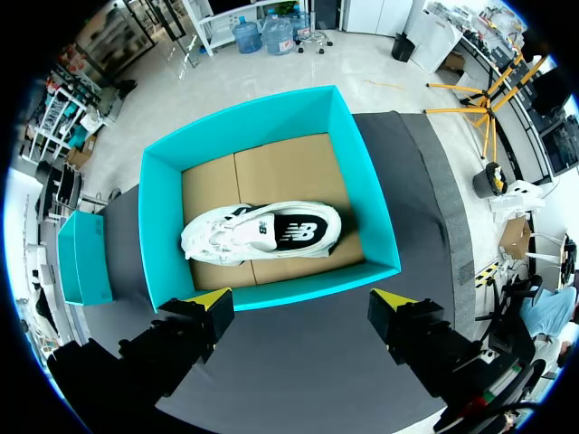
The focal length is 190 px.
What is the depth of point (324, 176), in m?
0.37
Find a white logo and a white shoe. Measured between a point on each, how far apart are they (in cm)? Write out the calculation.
White logo: pixel (302, 232), depth ≈ 30.6 cm
White shoe: pixel (228, 235), depth ≈ 27.1 cm
Gap across the image ≈ 11.2 cm
Depth gap = 30.6 - 27.1 = 3.5 cm
Total distance = sqrt(gap across the image^2 + depth gap^2) = sqrt(11.2^2 + 3.5^2) = 11.7 cm
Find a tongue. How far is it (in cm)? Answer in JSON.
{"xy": [256, 232], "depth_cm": 26.3}
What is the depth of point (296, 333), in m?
0.33
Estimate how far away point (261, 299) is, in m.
0.22
